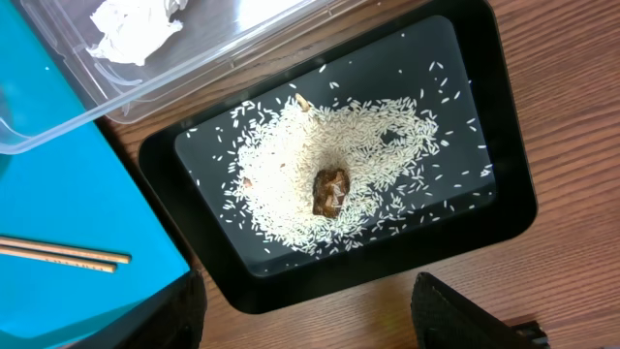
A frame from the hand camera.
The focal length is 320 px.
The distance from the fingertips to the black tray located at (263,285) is 9.6 in.
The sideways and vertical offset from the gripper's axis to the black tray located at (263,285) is 1.8 in to the left and 6.6 in down.
